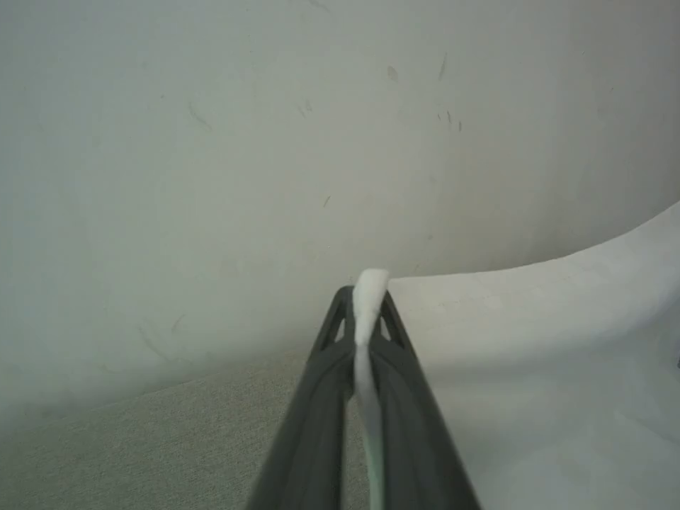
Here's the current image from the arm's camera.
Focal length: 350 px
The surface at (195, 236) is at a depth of 36.5 centimeters.
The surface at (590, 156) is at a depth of 46.4 centimeters.
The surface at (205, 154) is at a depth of 32.6 centimeters.
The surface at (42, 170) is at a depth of 29.8 centimeters.
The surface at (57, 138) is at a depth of 28.9 centimeters.
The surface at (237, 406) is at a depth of 32.9 centimeters.
